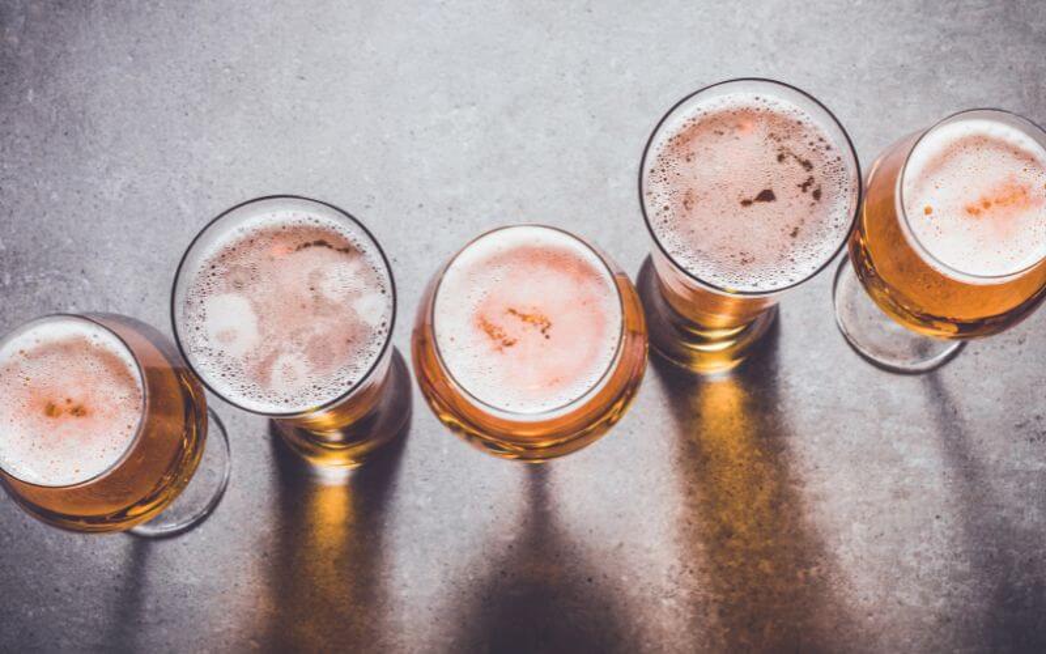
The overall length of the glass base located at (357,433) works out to 2.2 inches.
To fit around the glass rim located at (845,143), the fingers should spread 3.5 inches.
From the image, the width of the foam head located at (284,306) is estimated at 3.4 inches.
